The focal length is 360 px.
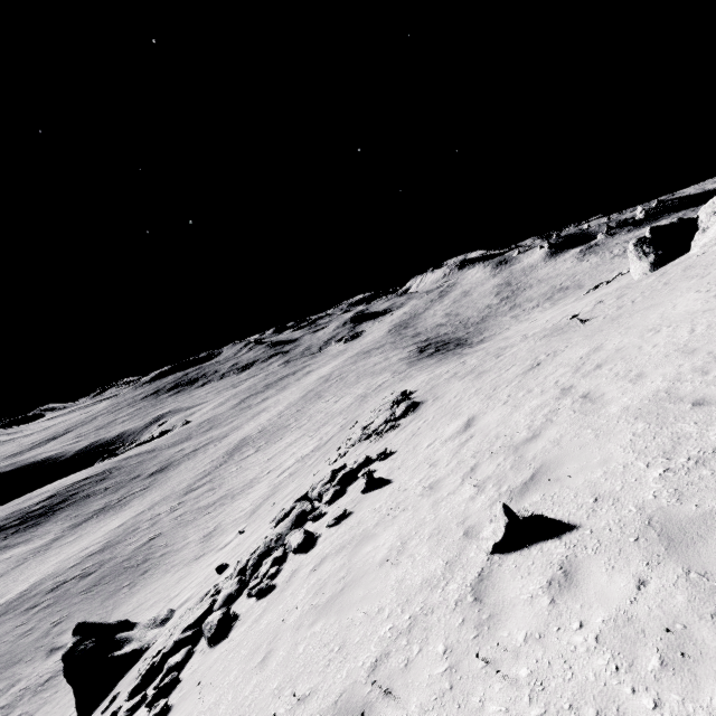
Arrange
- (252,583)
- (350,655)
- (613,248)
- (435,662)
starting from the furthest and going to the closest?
(613,248), (252,583), (350,655), (435,662)

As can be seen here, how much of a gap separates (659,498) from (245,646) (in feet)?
26.1

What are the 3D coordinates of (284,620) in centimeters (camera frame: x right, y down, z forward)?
(-147, 527, 719)

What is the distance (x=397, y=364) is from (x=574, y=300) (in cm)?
2179

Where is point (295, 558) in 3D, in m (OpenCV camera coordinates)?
(-1.76, 5.70, 10.16)

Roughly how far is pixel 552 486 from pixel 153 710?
357 inches

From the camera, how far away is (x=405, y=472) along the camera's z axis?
11000mm

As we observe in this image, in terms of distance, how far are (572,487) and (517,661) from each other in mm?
2799

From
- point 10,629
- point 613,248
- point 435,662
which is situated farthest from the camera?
point 613,248

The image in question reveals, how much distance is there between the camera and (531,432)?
8.16m

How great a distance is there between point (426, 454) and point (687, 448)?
716cm

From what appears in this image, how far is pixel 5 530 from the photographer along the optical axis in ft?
154

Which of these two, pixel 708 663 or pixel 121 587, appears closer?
pixel 708 663

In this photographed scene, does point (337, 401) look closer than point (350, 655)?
No

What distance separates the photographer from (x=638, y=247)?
22.6 m

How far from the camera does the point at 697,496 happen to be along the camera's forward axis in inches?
158

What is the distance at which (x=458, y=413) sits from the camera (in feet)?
45.0

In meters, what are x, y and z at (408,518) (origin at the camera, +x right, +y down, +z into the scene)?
(1.12, 3.54, 7.89)

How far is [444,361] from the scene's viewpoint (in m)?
34.7

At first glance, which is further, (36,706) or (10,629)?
(10,629)

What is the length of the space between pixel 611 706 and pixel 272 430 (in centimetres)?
4501

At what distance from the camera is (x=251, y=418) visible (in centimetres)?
6562

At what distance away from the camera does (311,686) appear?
4891 mm
